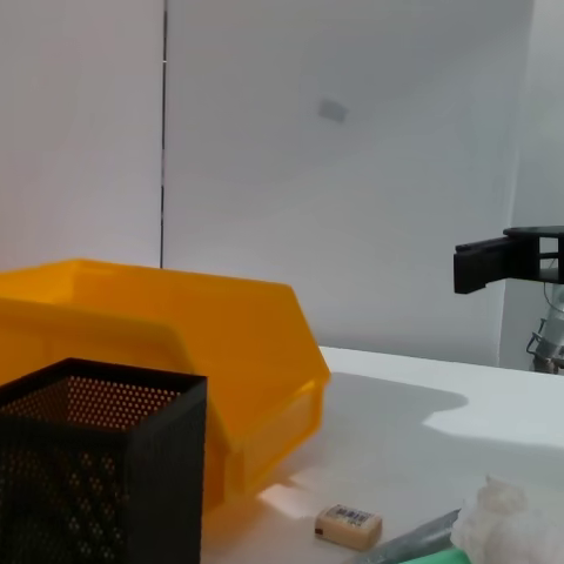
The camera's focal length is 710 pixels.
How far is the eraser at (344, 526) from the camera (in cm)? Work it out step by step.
Actual size: about 3.7 cm
Edge pixels: (315, 518), (379, 536)
Apparent size = sqrt((379 - 315)^2 + (536 - 518)^2) = 66 px
Depth = focal length * actual size / apparent size = 710 * 3.7 / 66 = 39.8 cm
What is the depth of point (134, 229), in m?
0.791
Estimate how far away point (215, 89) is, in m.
0.808
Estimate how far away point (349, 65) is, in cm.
77.6
